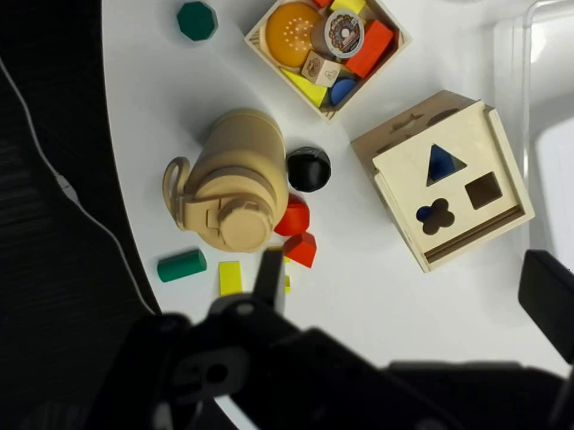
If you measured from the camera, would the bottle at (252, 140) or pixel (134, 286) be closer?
bottle at (252, 140)

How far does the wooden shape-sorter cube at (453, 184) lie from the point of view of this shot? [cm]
47.5

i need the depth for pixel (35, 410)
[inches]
60.7

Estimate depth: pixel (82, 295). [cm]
137.6

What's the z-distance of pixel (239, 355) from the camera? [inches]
4.4

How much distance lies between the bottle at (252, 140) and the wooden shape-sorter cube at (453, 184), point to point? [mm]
228

